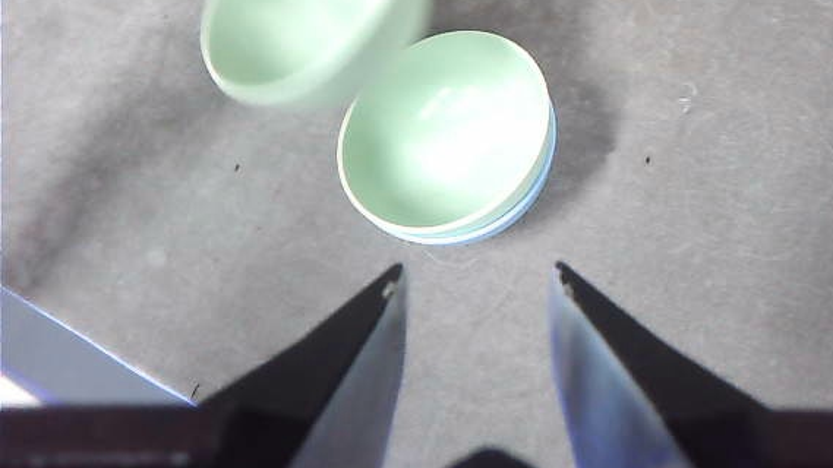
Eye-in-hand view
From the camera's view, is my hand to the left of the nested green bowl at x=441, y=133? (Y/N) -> N.
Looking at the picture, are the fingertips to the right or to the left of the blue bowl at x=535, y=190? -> Left.
